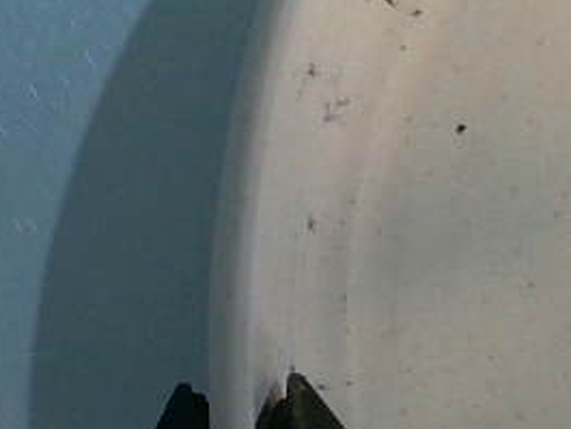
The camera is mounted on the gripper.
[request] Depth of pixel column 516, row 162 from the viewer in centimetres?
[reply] 11.9 cm
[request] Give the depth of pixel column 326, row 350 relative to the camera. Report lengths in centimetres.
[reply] 10.6 cm
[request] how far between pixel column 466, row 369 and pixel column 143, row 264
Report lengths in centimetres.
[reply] 4.5 cm
